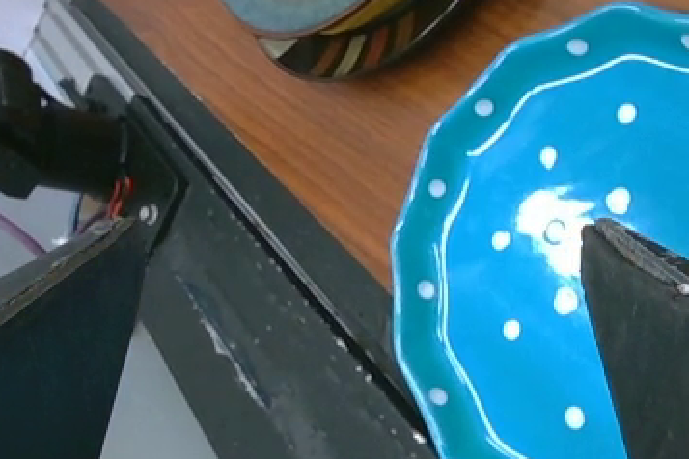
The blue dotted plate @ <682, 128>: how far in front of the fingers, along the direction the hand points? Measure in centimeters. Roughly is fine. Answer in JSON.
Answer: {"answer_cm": 10}
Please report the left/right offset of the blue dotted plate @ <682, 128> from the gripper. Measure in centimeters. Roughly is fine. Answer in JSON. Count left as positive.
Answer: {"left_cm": -12}
